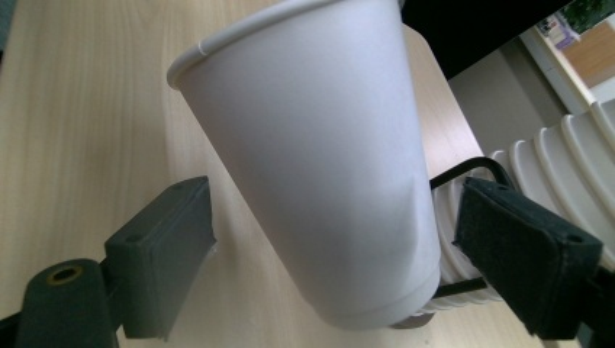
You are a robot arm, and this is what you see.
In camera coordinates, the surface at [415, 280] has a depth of 4 in.
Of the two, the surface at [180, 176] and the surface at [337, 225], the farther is the surface at [180, 176].
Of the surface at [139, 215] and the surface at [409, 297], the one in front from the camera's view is the surface at [139, 215].
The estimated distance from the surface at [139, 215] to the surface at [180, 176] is 5 in.
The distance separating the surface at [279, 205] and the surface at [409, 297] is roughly 2 in.
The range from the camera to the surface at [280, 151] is 4 in.
